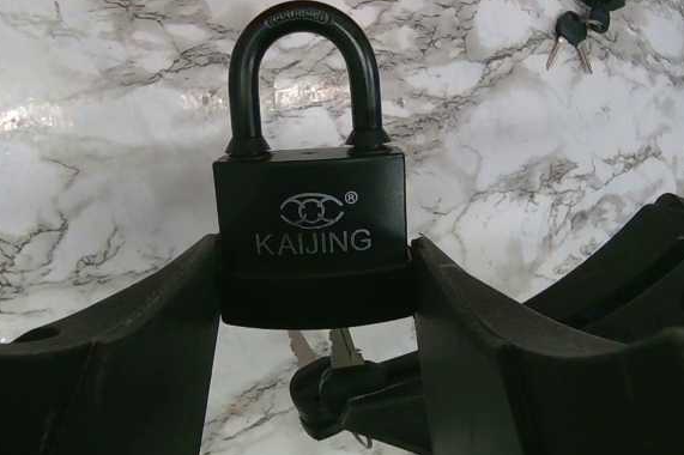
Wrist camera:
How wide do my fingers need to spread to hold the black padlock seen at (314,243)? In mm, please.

I'd put it at 50 millimetres.

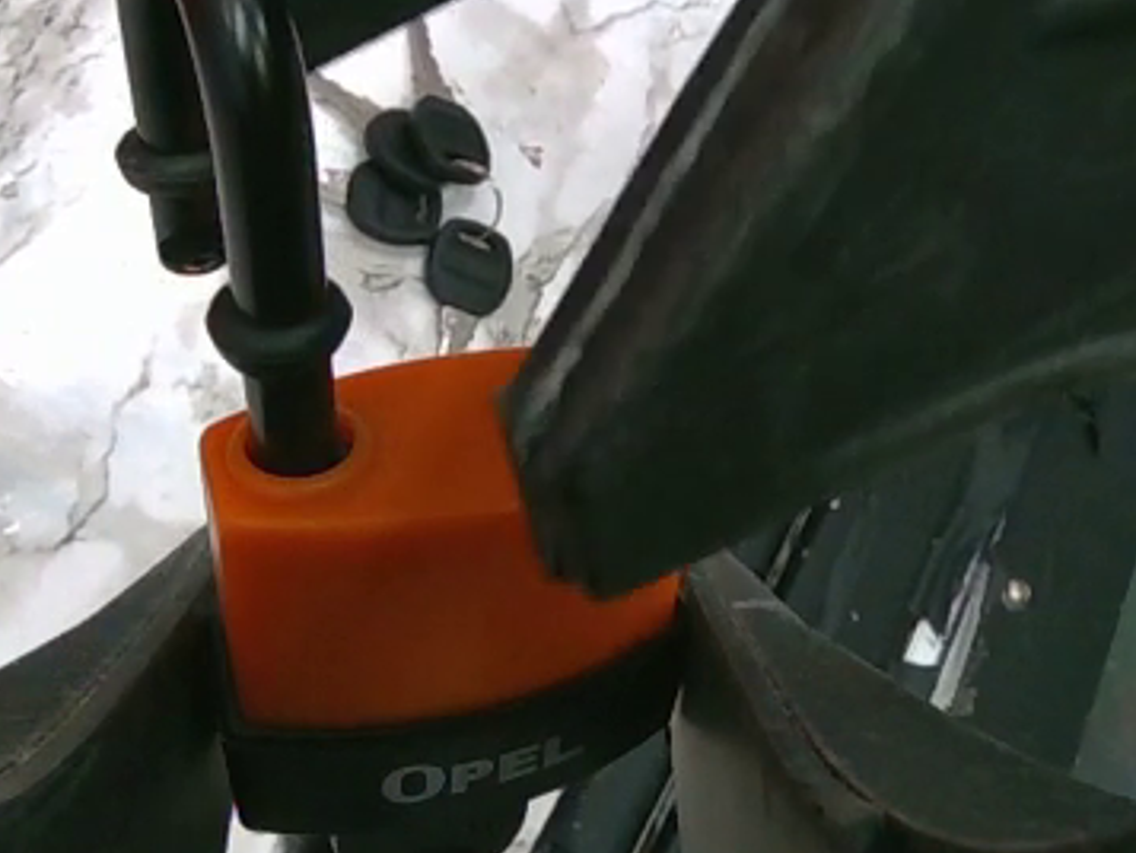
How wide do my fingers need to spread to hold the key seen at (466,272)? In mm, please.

I'd put it at 26 millimetres.

